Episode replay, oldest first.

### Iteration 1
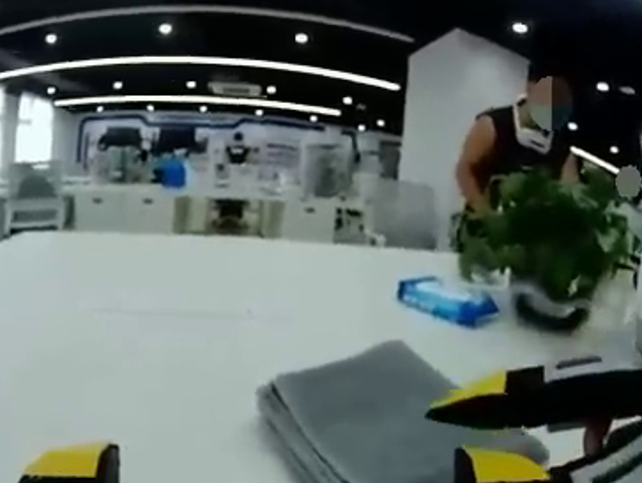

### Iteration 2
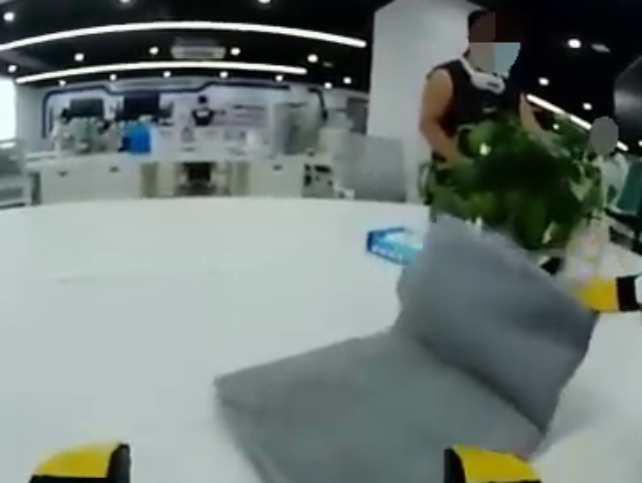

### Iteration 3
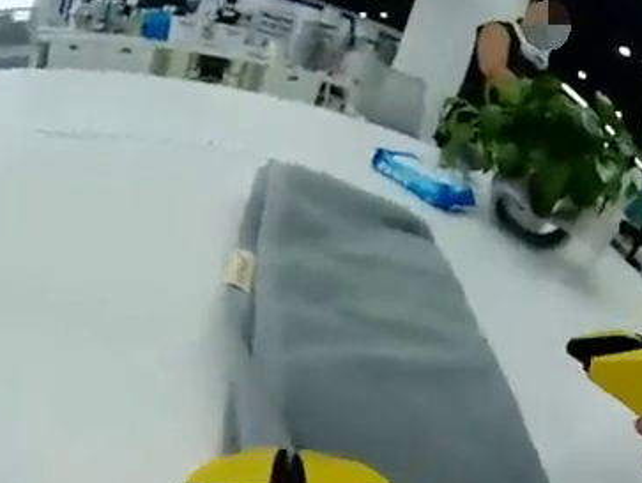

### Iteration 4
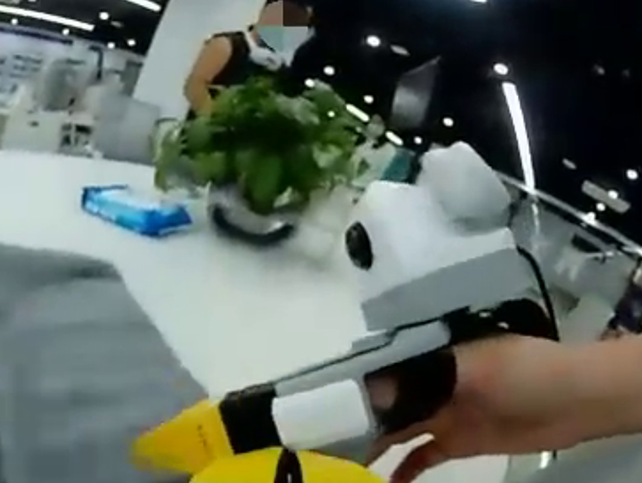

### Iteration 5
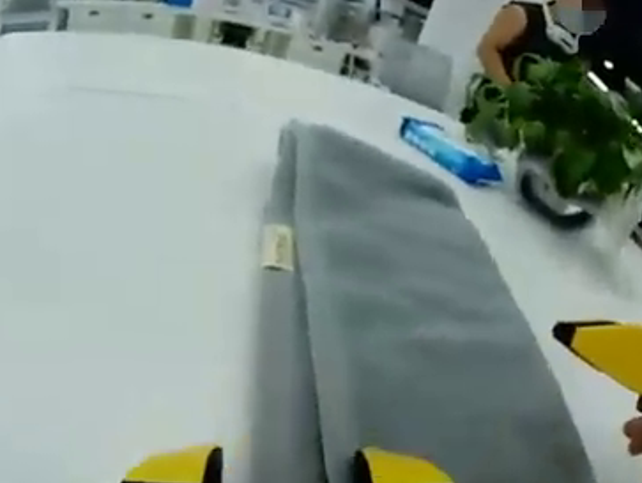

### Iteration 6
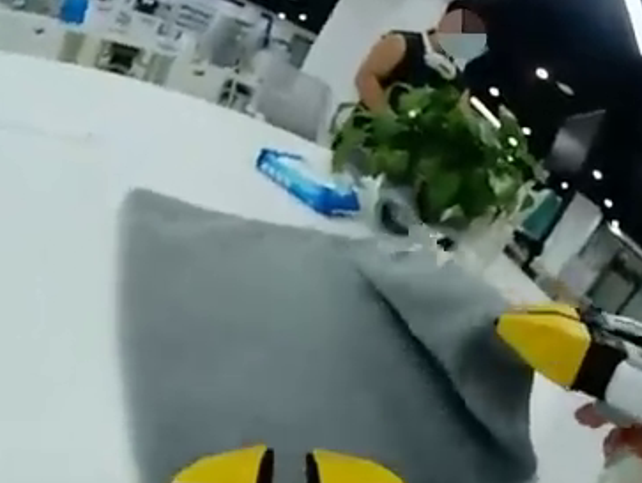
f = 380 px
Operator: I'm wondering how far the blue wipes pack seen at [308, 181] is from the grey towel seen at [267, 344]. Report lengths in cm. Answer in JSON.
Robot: {"result_cm": 36}
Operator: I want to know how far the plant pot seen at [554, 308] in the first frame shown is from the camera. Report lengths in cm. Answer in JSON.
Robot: {"result_cm": 56}
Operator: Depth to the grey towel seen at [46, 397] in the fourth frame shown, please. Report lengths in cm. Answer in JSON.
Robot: {"result_cm": 15}
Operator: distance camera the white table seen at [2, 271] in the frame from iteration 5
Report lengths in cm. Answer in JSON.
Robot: {"result_cm": 14}
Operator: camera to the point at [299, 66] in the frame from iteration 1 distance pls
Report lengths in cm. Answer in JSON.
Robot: {"result_cm": 487}
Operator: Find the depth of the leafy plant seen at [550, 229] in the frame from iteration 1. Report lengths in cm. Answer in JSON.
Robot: {"result_cm": 56}
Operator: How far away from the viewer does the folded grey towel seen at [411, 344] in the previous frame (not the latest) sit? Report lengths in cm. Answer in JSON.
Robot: {"result_cm": 18}
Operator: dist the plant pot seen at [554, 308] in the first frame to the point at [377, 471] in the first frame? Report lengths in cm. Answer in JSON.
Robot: {"result_cm": 53}
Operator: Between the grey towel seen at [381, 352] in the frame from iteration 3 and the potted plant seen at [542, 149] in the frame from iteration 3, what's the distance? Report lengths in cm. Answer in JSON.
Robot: {"result_cm": 51}
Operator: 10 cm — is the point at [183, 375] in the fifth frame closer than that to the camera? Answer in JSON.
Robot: {"result": false}
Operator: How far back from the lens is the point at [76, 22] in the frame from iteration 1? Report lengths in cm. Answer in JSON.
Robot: {"result_cm": 301}
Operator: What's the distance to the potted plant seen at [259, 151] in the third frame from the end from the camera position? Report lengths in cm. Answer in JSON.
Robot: {"result_cm": 57}
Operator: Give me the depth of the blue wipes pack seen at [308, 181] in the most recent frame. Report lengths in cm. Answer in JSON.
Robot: {"result_cm": 56}
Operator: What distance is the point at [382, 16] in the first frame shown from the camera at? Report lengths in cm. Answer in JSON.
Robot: {"result_cm": 346}
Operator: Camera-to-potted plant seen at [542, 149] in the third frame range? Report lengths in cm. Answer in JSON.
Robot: {"result_cm": 52}
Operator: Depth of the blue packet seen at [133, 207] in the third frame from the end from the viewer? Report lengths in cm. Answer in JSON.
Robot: {"result_cm": 50}
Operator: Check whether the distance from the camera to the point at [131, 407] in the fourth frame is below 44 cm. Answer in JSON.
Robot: {"result": true}
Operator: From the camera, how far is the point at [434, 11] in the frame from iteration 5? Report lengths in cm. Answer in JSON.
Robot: {"result_cm": 336}
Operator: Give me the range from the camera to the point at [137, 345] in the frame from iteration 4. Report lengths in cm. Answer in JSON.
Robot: {"result_cm": 24}
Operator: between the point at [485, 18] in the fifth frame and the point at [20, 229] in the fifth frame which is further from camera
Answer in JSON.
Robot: {"result": "point at [485, 18] in the fifth frame"}
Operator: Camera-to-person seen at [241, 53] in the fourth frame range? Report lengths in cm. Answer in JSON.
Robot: {"result_cm": 141}
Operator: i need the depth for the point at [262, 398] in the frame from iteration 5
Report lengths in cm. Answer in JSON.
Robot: {"result_cm": 14}
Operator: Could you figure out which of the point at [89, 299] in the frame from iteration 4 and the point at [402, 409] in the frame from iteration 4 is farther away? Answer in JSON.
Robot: {"result": "point at [89, 299] in the frame from iteration 4"}
